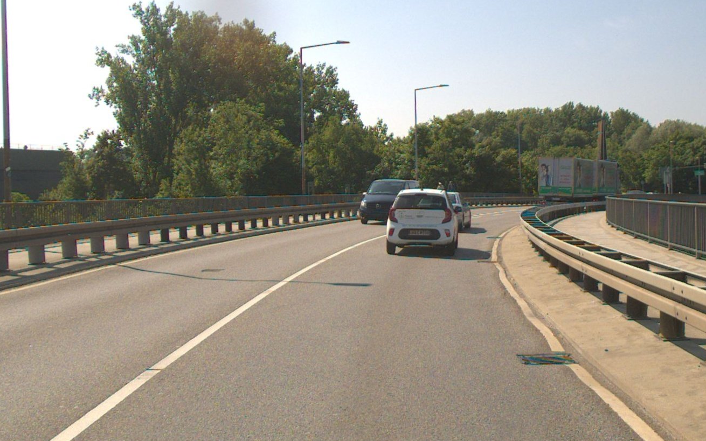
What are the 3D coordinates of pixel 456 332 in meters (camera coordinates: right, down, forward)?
(1.10, 1.13, 9.21)

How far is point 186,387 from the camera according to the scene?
21.8 feet

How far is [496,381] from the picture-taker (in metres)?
6.83

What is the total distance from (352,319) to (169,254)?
406 inches

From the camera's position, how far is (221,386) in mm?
6805

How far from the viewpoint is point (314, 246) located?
22.3m

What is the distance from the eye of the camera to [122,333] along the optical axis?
911 centimetres

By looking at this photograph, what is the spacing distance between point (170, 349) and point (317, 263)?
363 inches

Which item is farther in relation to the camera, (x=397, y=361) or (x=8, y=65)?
(x=8, y=65)

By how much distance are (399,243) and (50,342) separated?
1190 centimetres

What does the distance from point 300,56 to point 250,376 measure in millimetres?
39891

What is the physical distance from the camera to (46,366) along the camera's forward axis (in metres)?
7.42

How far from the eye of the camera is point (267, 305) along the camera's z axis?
11163 mm

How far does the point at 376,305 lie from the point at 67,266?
6.73 m

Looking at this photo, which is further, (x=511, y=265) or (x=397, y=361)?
(x=511, y=265)

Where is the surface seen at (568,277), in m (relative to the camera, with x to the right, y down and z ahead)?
(3.39, 0.86, 13.63)

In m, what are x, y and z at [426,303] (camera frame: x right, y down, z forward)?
(0.97, 1.04, 11.51)

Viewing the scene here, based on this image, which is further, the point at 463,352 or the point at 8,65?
the point at 8,65

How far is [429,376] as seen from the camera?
7.08 meters

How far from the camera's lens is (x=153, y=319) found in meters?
10.1

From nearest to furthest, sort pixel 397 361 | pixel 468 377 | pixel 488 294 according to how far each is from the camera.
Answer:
pixel 468 377 < pixel 397 361 < pixel 488 294

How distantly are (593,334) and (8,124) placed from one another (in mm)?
16109

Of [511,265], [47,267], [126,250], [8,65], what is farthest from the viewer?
[8,65]
